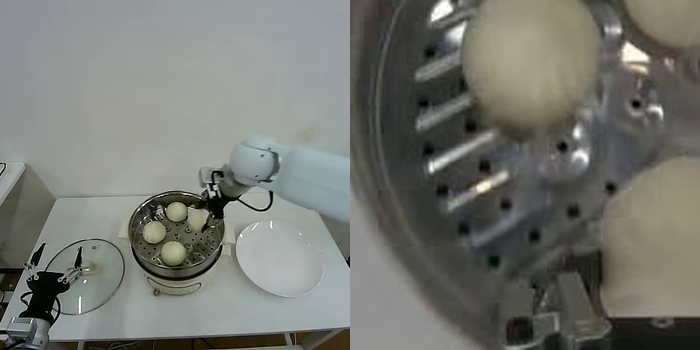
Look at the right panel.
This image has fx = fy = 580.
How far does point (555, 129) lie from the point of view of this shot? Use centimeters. From the lens, point (555, 129) is about 32.9 cm away.
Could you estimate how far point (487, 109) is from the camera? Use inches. Along the camera's viewing axis, point (487, 109) is 11.8 in out.
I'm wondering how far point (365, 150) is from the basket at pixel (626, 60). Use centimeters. A string stretched from the basket at pixel (626, 60) to point (365, 150) would measure 15.5 cm.
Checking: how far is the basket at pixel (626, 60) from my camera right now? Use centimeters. The basket at pixel (626, 60) lies at roughly 33.8 cm from the camera.
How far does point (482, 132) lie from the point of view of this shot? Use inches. Seen from the camera, point (482, 132) lies at a depth of 13.0 in.
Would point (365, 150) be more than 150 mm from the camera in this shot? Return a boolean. true
